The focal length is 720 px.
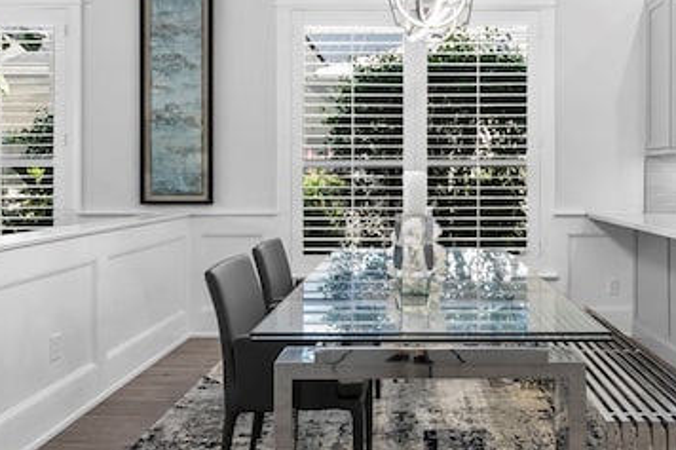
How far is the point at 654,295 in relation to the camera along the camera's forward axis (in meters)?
4.43

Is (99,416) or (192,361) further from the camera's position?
(192,361)

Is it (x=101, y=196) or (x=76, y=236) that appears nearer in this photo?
(x=76, y=236)

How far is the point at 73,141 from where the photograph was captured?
5180mm

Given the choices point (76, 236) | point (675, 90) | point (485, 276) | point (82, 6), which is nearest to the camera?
point (485, 276)

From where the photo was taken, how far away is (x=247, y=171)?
508cm

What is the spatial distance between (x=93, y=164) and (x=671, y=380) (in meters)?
4.07

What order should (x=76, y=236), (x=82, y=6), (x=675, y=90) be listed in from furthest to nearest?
1. (x=82, y=6)
2. (x=675, y=90)
3. (x=76, y=236)

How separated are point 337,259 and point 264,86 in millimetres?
2030

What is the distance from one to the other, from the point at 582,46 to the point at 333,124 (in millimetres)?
1795

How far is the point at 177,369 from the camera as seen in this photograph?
4.35 meters

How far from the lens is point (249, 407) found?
2.43 metres

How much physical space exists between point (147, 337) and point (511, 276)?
2.48m

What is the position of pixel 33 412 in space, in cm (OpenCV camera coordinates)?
(-122, 75, 319)

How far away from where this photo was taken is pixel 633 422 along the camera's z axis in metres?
1.94

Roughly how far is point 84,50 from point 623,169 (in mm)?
3794

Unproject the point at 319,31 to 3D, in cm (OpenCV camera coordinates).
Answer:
(-12, -132, 491)

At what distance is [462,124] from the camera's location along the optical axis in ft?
16.0

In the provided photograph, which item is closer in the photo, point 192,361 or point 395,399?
point 395,399

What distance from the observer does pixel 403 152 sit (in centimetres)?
491

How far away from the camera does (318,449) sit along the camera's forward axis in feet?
9.74

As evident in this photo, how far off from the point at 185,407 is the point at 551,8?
336 cm

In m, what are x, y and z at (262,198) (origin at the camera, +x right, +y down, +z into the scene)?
(-0.50, -0.19, 5.09)
